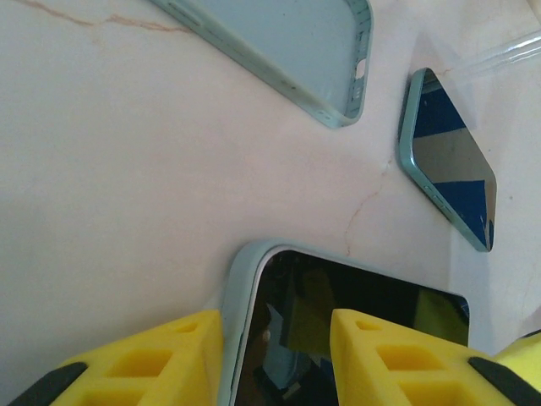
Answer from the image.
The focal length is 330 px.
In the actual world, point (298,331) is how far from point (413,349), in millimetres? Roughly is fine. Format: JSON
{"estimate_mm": 45}
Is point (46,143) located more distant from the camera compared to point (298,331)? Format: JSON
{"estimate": false}
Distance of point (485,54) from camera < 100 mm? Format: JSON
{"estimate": false}
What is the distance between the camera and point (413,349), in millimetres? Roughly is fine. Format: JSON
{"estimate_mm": 71}
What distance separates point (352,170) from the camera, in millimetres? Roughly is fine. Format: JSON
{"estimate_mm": 158}
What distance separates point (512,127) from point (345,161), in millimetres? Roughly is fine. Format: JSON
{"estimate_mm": 324}
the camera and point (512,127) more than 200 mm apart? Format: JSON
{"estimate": true}
